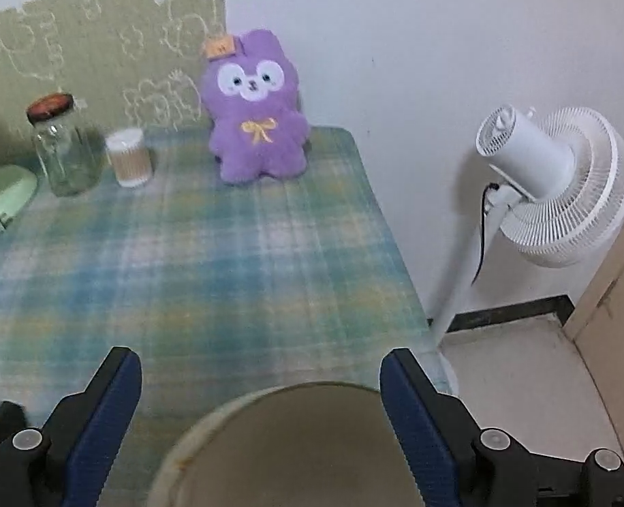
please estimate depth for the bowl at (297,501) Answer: Approx. 192 millimeters.
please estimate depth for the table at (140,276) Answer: Approx. 437 millimeters.
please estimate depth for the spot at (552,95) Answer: Approx. 707 millimeters.
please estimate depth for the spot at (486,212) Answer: Approx. 681 millimeters.
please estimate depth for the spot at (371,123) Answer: Approx. 705 millimeters.
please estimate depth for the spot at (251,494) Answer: Approx. 188 millimeters.
